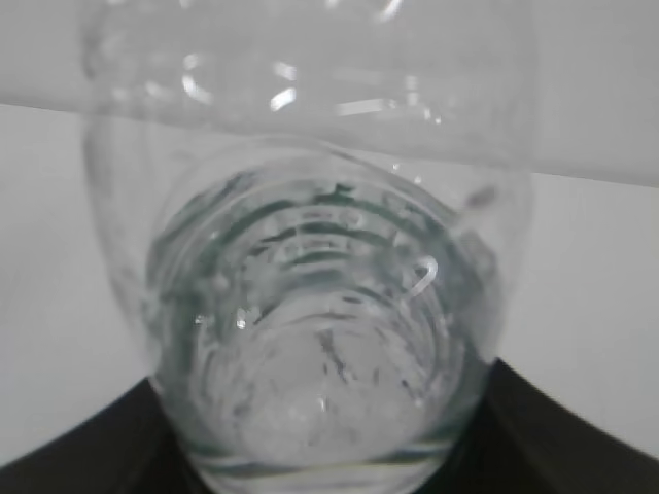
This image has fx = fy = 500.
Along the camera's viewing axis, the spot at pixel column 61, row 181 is 44 centimetres out.
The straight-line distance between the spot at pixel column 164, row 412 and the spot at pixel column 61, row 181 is 43 centimetres.
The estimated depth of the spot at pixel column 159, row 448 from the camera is 7 centimetres.
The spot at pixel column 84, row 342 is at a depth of 30 centimetres.
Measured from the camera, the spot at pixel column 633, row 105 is 41 centimetres away.
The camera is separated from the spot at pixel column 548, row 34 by 39 centimetres.
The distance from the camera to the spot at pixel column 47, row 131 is 52 centimetres.
